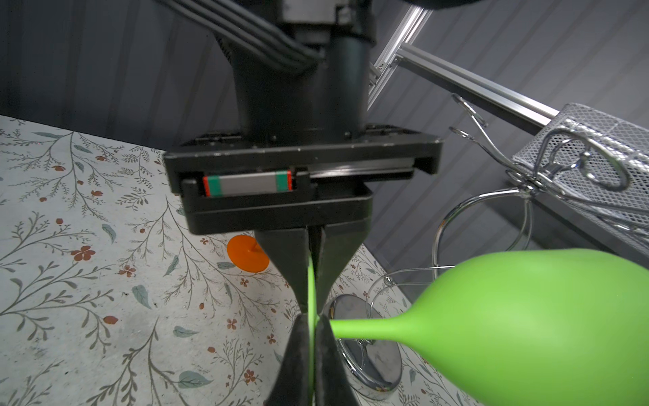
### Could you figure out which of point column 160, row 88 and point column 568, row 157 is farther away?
point column 160, row 88

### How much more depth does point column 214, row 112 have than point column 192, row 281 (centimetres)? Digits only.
22.2

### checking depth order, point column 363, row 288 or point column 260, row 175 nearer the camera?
point column 260, row 175

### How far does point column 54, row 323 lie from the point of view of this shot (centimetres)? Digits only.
19.8

